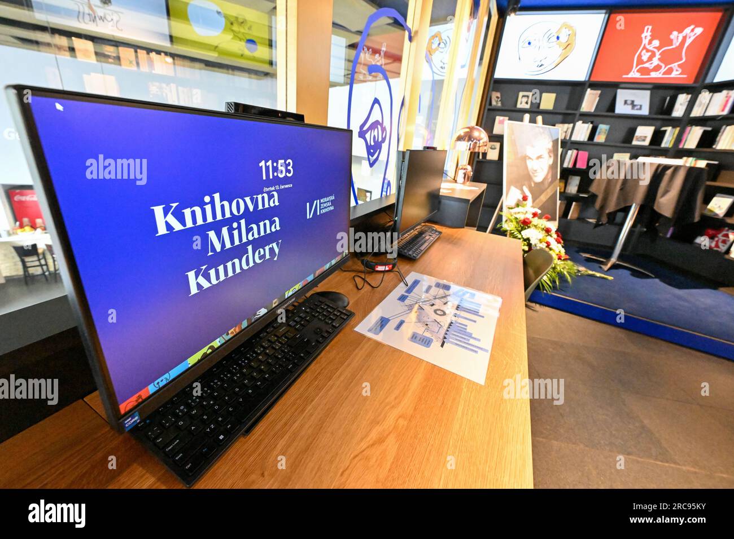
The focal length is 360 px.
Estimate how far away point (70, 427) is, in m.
0.538
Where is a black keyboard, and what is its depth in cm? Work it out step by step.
Position in the image: (239, 390)
Opposite edges: (160, 458), (336, 306)
Apparent size = sqrt((336 - 160)^2 + (458 - 306)^2) = 233 px
True size: about 37.1 cm
Depth = focal length * true size / apparent size = 360 * 37.1 / 233 = 57.3 cm
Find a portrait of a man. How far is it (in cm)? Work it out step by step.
Position in the image: (532, 166)
Opposite edges: (527, 123), (541, 214)
Apparent size = sqrt((541 - 527)^2 + (214 - 123)^2) = 92 px
True size: about 70.3 cm
Depth = focal length * true size / apparent size = 360 * 70.3 / 92 = 275.1 cm
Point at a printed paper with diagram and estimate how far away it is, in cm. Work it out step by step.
Position in the image: (437, 323)
Opposite edges: (374, 309), (493, 338)
Apparent size = sqrt((493 - 374)^2 + (338 - 309)^2) = 122 px
True size: about 27.9 cm
Depth = focal length * true size / apparent size = 360 * 27.9 / 122 = 82.3 cm
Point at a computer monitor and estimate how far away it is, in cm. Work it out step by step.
Position in the image: (178, 230)
Opposite edges: (43, 210), (337, 242)
Apparent size = sqrt((337 - 43)^2 + (242 - 210)^2) = 296 px
True size: about 39.9 cm
Depth = focal length * true size / apparent size = 360 * 39.9 / 296 = 48.5 cm
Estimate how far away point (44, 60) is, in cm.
59.4
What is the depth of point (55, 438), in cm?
52.2
